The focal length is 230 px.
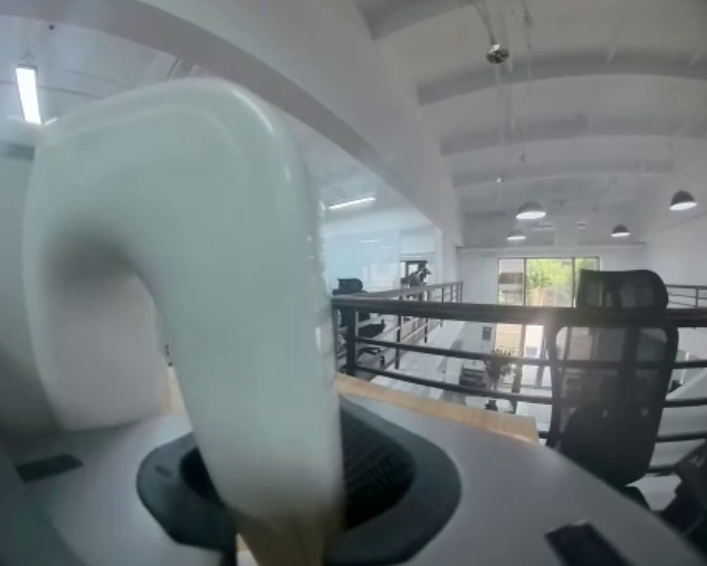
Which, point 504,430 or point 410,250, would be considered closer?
point 504,430

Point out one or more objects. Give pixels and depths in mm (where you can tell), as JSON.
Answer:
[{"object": "railing", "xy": [510, 318], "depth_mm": 990}, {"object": "curved white handle", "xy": [200, 349]}]

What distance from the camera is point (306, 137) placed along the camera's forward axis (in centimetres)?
386.7

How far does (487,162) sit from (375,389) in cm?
562.3

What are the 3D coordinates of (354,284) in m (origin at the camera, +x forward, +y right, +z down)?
(2.879, 0.012, 0.019)

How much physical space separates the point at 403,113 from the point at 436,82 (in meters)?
1.023

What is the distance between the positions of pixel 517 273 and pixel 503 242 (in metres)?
0.936

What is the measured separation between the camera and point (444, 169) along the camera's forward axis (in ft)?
15.453

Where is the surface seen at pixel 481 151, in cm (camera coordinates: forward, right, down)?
(421.6, 267.6, -261.2)

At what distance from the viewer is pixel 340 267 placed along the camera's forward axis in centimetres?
641.7

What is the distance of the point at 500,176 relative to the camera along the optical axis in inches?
198.82

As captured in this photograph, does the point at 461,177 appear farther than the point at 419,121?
Yes

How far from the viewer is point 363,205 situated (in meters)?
6.130

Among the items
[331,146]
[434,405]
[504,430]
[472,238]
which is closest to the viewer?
[504,430]

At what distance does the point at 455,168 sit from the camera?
196.47 inches

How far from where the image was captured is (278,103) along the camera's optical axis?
1.135 metres

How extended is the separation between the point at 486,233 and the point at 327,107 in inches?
248.89

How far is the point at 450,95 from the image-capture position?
109.79 inches
